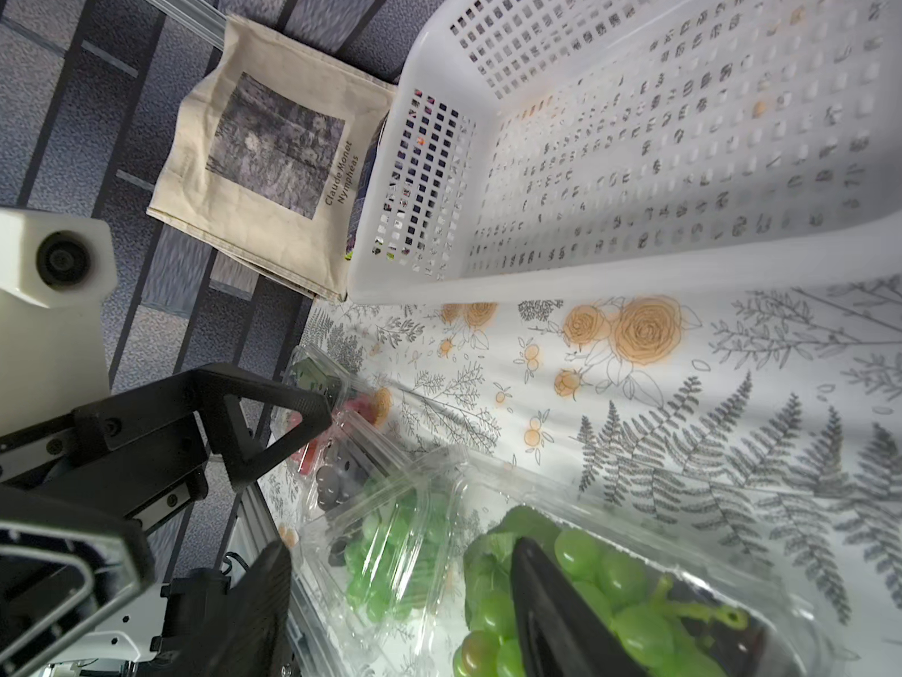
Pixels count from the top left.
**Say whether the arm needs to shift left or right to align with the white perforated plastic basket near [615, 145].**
right

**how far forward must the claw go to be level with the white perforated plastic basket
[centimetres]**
24.5 cm

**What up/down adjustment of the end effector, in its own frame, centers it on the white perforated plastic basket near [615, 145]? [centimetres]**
up 8.4 cm

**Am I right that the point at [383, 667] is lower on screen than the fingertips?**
yes

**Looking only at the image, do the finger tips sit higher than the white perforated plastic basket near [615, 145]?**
no

